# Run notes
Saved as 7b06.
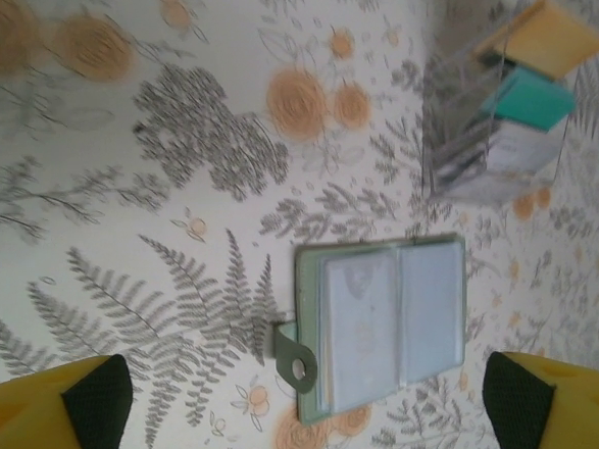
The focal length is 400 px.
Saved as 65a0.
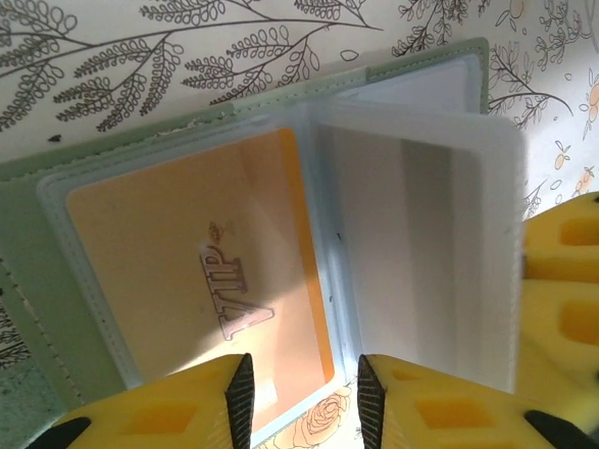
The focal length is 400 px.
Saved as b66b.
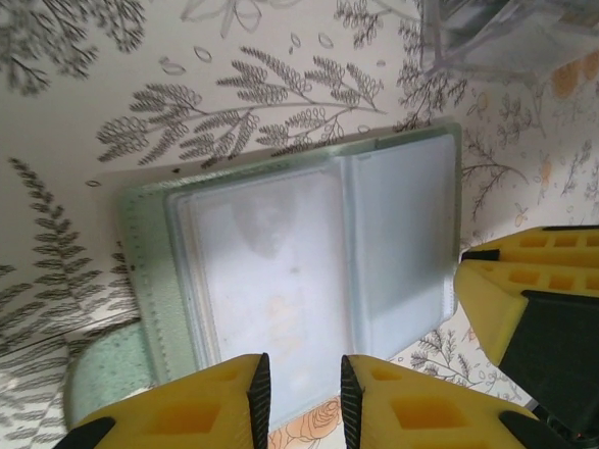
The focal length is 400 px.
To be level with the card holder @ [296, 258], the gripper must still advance 6.1 cm.
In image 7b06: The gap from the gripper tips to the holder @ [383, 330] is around 18.5 cm.
